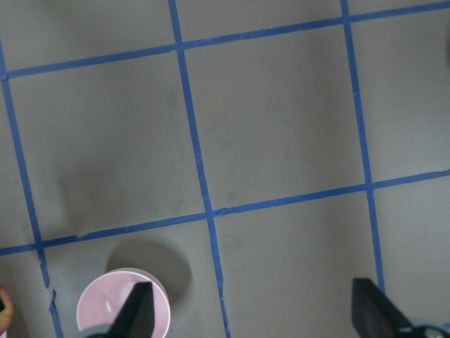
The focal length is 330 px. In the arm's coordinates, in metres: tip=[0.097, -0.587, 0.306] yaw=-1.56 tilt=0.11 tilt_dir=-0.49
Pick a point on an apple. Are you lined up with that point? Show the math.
Apple: pixel (7, 315)
Where the gripper would land: (226, 207)
Gap right in the image ≈ -0.266 m
Gap up in the image ≈ -0.112 m
Image right, in the arm's axes = (cos(yaw), sin(yaw)) = (cos(-1.56), sin(-1.56)) = (0.011, -1.000)
Image up, in the arm's axes = (-sin(yaw), cos(yaw)) = (1.000, 0.011)
Move = gap right · image right + gap up · image up = -0.266 · (0.011, -1.000) + (-0.112) · (1.000, 0.011) = (-0.115, 0.265) m
Target = tip + move = (0.097, -0.587) + (-0.115, 0.265) = (-0.018, -0.322) m
Distance to move = √((-0.115)² + 0.265²) = 0.289 m
Lined up (within 0.02 m)? 0.289 ≥ 0.02, so no
